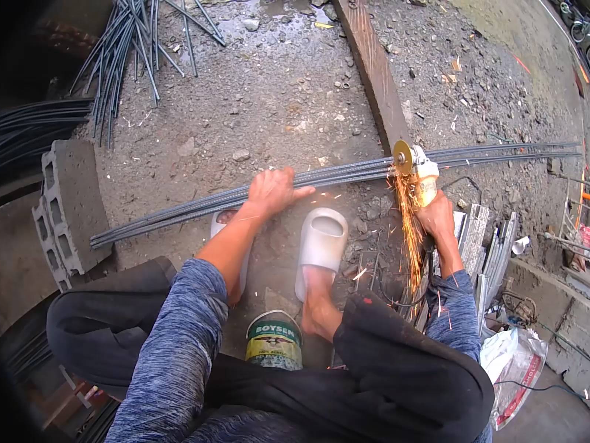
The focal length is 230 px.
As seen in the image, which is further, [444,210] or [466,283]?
[444,210]

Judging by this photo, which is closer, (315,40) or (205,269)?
(205,269)

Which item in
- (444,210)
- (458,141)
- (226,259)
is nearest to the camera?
(226,259)

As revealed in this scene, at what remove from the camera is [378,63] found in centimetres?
45.7

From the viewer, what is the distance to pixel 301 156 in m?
0.56

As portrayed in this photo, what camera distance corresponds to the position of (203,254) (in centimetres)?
32.5

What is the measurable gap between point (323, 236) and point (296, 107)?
341 mm

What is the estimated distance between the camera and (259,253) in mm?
622

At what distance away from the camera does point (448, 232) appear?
400 mm

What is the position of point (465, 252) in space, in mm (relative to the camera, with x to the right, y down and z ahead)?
(553, 103, 580)

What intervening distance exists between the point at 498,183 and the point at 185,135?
1.10 m

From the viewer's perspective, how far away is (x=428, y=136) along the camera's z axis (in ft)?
1.88

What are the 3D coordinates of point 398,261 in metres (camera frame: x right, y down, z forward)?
(0.325, 0.126, 0.655)

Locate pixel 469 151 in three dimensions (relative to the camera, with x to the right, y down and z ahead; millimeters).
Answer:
(600, -250, 586)

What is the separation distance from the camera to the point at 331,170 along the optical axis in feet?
1.78

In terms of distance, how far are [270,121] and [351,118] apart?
0.694 feet

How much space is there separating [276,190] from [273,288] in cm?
30.9

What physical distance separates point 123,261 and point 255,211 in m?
0.56

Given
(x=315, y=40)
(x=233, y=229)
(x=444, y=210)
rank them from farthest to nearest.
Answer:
1. (x=315, y=40)
2. (x=444, y=210)
3. (x=233, y=229)

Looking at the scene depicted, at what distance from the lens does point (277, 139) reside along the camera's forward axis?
55.3 centimetres

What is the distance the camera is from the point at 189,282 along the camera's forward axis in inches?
10.53

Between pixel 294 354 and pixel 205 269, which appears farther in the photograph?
pixel 294 354

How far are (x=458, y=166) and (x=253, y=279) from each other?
0.75 metres
